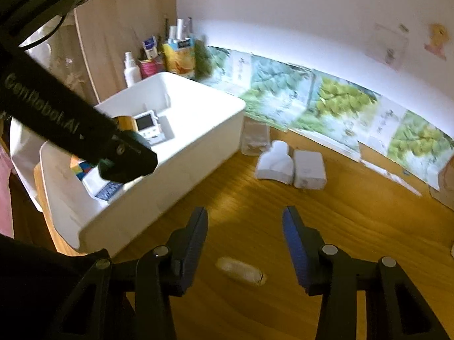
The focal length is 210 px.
width (the white curved block near (275, 164)) - 2 inches
camera range to the bottle near (133, 74) - 17 inches
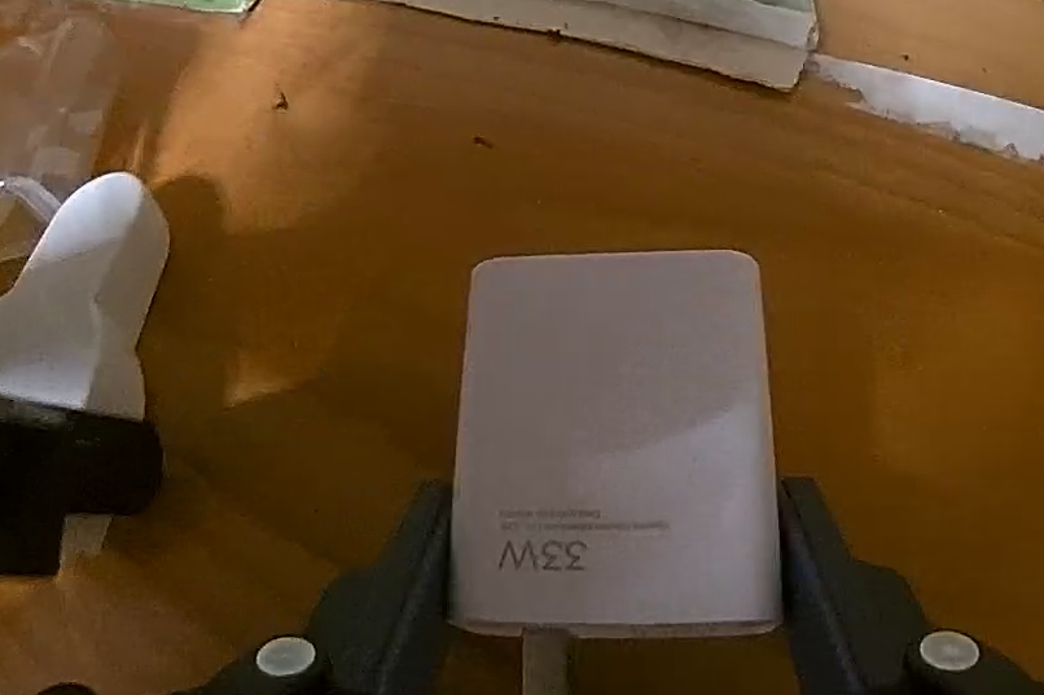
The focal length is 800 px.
camera range to the white charger near (618, 410) - 4 inches
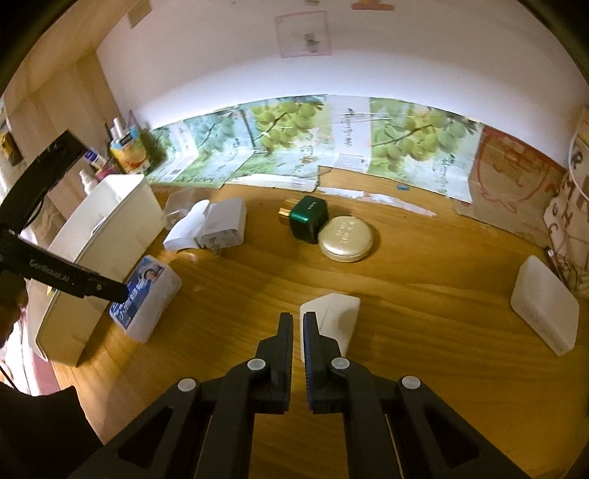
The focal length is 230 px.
camera range to the small white block near (336, 310) - 7 inches
